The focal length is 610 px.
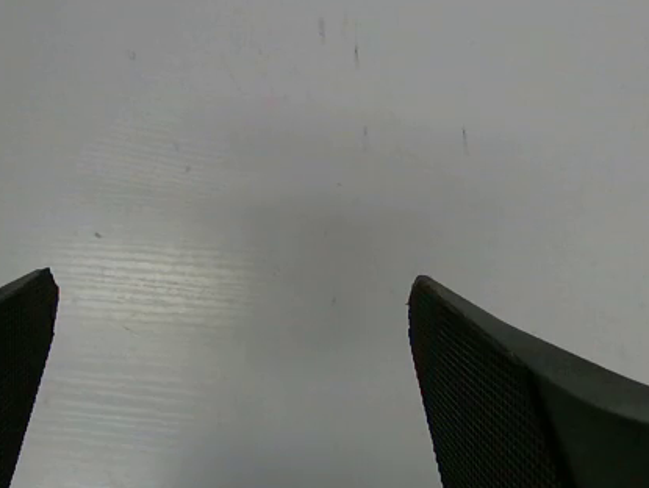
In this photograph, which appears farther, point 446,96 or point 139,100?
point 446,96

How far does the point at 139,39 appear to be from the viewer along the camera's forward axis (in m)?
0.37

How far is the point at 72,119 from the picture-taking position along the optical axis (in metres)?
0.35

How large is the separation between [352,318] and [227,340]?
2.87 inches

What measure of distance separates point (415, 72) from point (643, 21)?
17.2cm

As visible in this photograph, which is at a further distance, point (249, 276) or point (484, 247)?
point (484, 247)

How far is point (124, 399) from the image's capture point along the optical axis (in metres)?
0.33

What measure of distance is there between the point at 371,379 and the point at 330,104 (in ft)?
0.55

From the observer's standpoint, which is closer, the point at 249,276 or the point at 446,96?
the point at 249,276

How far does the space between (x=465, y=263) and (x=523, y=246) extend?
0.129ft

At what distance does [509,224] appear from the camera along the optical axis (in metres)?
0.39

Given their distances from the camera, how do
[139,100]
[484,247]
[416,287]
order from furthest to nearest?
[484,247] → [139,100] → [416,287]

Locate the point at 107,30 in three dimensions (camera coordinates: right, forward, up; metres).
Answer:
(-0.136, 0.365, 0.134)

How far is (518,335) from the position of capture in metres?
0.10

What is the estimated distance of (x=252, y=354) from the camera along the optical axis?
34.5 centimetres

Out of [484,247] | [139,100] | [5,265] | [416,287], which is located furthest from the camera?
[484,247]

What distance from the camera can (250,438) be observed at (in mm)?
336

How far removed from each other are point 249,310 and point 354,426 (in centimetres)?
8.6

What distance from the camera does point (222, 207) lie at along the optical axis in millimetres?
358

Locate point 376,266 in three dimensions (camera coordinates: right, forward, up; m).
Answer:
(0.030, 0.369, -0.013)

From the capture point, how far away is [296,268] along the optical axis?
0.36m

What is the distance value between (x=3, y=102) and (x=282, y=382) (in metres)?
0.23

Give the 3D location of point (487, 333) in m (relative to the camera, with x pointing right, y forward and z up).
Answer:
(0.027, 0.108, -0.015)
